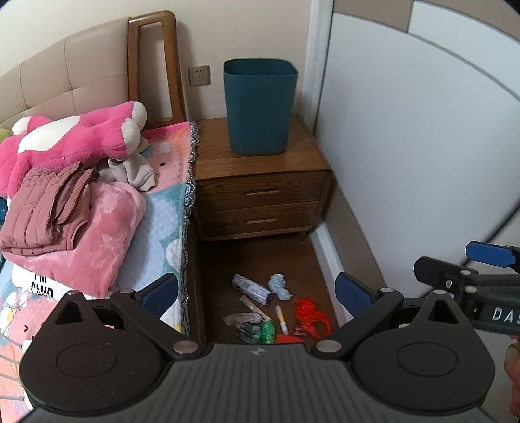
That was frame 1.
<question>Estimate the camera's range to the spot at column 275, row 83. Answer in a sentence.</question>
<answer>The distance between the camera and the spot at column 275, row 83 comes out to 22.9 inches.</answer>
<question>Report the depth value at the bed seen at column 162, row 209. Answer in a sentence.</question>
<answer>The depth of the bed seen at column 162, row 209 is 24.0 inches.</answer>
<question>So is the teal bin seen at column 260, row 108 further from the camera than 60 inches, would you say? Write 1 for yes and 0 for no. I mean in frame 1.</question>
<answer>0</answer>
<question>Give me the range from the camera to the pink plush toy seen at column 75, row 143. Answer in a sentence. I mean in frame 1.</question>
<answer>The pink plush toy seen at column 75, row 143 sits 19.4 inches from the camera.</answer>
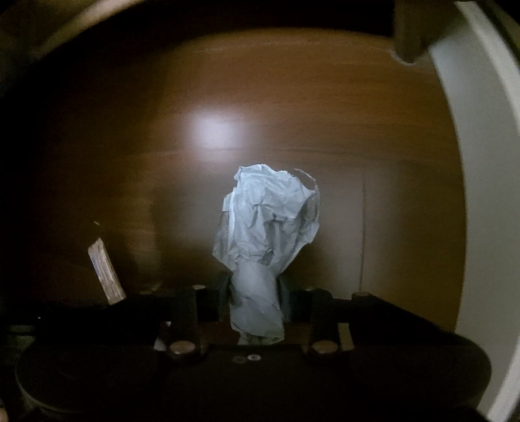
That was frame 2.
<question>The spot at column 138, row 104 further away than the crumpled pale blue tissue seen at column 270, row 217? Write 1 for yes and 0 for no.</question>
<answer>1</answer>
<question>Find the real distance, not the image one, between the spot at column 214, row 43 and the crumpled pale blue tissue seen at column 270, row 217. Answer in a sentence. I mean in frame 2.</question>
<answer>Measured in 3D, the distance from the spot at column 214, row 43 to the crumpled pale blue tissue seen at column 270, row 217 is 9.3 inches.</answer>
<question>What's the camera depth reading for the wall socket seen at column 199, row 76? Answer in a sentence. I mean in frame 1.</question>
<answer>The depth at the wall socket seen at column 199, row 76 is 31.5 inches.</answer>
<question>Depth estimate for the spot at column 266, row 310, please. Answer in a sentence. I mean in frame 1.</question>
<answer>Relative to the camera, the spot at column 266, row 310 sits at a depth of 35.8 inches.</answer>
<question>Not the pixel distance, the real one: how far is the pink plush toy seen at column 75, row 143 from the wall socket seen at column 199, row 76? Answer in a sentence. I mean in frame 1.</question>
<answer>Taking depth into account, the pink plush toy seen at column 75, row 143 and the wall socket seen at column 199, row 76 are 20.9 inches apart.</answer>
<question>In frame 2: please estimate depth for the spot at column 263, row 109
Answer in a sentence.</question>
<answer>The distance from the camera to the spot at column 263, row 109 is 8.2 inches.</answer>
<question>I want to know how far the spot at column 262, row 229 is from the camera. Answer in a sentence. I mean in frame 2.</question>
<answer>The distance between the lens and the spot at column 262, row 229 is 4.8 inches.</answer>
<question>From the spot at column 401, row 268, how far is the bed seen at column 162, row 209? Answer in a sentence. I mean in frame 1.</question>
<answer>distance from the spot at column 401, row 268 to the bed seen at column 162, row 209 is roughly 25.3 inches</answer>
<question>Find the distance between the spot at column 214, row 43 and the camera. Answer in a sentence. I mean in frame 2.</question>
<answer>From the lens, the spot at column 214, row 43 is about 8.8 inches away.</answer>
